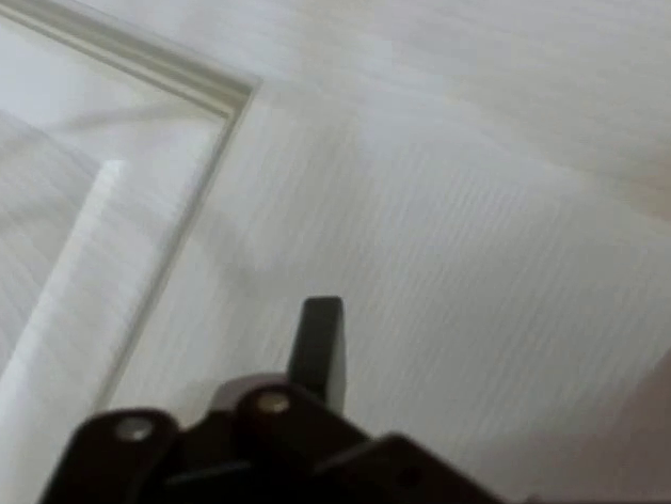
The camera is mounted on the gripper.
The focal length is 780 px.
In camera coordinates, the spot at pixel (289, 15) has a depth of 24.4 centimeters.
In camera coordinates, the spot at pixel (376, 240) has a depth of 20.9 centimeters.
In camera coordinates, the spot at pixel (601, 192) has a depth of 18.5 centimeters.
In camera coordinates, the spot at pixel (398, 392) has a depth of 19.6 centimeters.
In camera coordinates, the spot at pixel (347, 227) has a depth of 21.5 centimeters.
